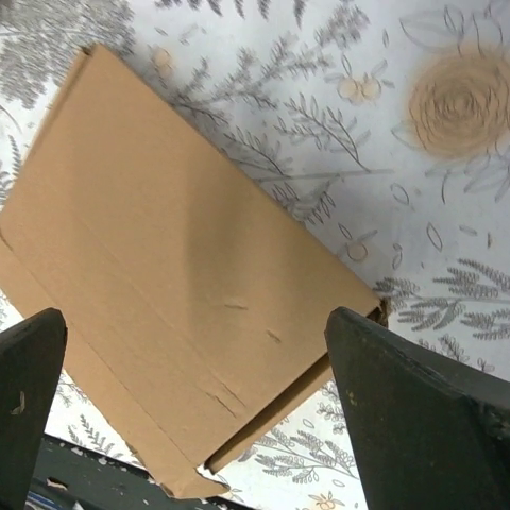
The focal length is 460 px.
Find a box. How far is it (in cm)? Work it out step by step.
Location: (138, 238)
Edge pixels: (22, 166), (291, 410)
Size in pixels = sqrt((291 - 22)^2 + (410 - 166)^2) = 363 px
True size ≈ 20.2 cm
Distance from the camera = focal length * true size / size in pixels = 460 * 20.2 / 363 = 25.6 cm
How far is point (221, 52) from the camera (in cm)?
23.9
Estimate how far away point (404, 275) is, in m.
0.22
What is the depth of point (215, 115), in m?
0.25
